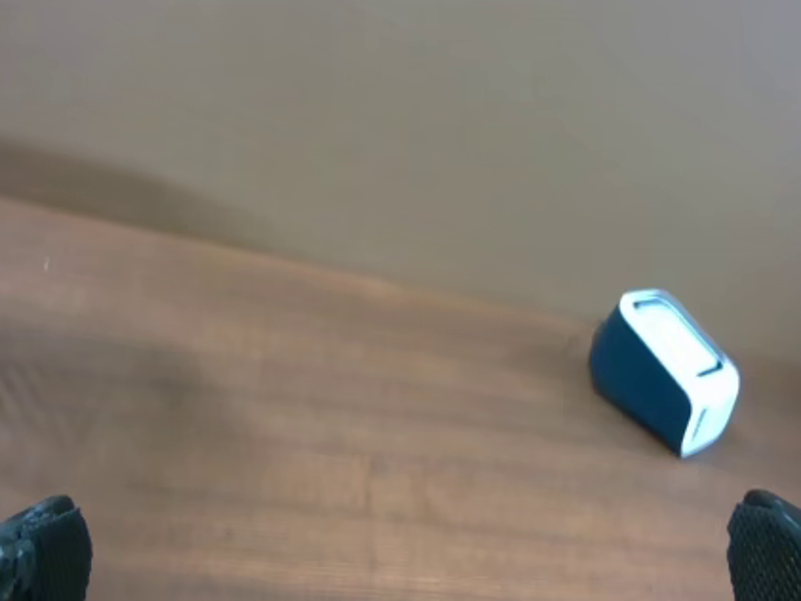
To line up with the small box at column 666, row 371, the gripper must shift right.
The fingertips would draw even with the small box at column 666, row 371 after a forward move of 349 millimetres.
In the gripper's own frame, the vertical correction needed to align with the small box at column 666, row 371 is 187 millimetres down.
